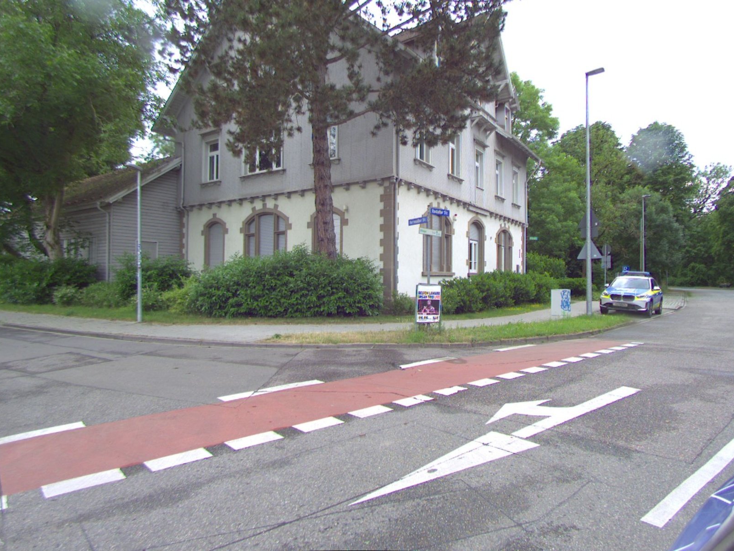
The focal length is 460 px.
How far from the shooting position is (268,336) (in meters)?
10.6

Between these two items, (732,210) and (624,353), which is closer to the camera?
(624,353)

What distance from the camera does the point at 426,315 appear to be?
10876 mm

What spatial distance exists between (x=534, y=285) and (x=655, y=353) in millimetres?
11937

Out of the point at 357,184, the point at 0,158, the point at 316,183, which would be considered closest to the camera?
the point at 316,183

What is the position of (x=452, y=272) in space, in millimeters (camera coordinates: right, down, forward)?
(3765, -144, 20214)

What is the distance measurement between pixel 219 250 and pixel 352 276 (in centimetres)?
1070

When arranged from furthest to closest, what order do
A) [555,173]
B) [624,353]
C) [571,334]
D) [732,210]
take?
[732,210]
[555,173]
[571,334]
[624,353]

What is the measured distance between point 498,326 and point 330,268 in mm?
5166

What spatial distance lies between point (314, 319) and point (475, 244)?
42.8 ft

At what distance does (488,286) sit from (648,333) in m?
6.03

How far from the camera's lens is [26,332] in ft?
39.8

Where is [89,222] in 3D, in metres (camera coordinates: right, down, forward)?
(-13.62, -2.52, 22.12)

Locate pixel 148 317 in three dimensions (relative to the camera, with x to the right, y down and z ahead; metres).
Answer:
(-6.55, 1.23, 13.59)

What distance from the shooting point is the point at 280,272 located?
1373 centimetres

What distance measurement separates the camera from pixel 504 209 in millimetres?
25923

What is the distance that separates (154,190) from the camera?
22.7 metres

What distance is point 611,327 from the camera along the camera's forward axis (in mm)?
13941

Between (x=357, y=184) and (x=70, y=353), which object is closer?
(x=70, y=353)

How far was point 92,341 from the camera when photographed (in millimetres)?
10442

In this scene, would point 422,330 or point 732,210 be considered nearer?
point 422,330

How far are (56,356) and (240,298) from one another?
5.25 m

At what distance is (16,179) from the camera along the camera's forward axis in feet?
66.9
